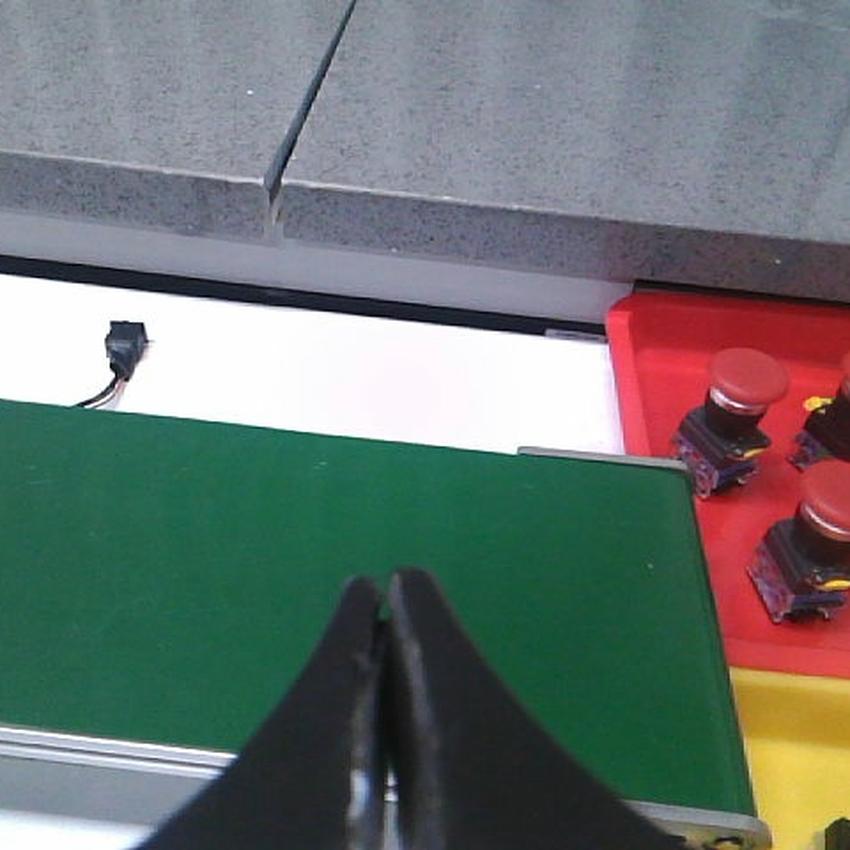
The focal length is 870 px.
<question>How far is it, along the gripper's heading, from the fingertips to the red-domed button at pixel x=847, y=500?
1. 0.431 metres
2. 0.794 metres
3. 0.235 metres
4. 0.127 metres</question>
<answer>3</answer>
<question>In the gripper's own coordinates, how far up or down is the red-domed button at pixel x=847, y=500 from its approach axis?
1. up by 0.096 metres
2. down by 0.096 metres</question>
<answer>2</answer>
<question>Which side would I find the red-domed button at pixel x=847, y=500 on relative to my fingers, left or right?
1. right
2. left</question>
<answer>1</answer>
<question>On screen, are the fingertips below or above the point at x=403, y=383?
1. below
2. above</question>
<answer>1</answer>
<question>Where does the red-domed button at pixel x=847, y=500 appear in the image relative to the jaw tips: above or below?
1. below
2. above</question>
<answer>2</answer>
